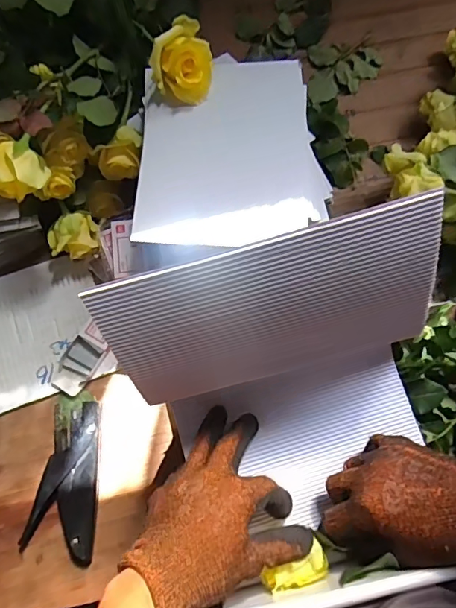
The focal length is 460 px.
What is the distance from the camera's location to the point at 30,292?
21.59 inches

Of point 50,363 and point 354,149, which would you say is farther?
point 354,149

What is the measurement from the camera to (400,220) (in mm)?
277

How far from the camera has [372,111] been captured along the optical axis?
0.629m

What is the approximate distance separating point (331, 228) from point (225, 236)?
0.478 ft

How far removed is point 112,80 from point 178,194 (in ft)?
0.596

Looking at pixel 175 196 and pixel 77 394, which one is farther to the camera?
pixel 77 394

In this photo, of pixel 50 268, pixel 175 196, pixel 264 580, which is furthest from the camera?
pixel 50 268

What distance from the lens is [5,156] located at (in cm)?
40.9

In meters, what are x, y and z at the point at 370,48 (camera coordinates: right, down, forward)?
(0.198, -0.355, 0.644)

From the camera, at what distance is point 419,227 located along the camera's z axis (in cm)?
27.5

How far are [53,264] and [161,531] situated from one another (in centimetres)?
36.2

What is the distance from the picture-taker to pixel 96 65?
50.4 centimetres

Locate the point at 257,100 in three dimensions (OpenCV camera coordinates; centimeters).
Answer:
(3.0, -20.5, 46.9)

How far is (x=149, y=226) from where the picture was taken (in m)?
0.433

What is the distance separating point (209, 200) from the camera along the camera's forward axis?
1.472ft

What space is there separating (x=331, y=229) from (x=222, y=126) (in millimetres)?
223

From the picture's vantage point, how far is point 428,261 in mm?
287

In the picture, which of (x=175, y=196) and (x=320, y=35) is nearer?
(x=175, y=196)

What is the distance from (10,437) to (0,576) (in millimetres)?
137

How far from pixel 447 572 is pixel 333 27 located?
663 mm

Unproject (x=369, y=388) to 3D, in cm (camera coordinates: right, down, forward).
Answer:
(13.2, 7.9, 43.4)

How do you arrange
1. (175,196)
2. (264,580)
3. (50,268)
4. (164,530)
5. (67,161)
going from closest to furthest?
1. (164,530)
2. (264,580)
3. (175,196)
4. (67,161)
5. (50,268)
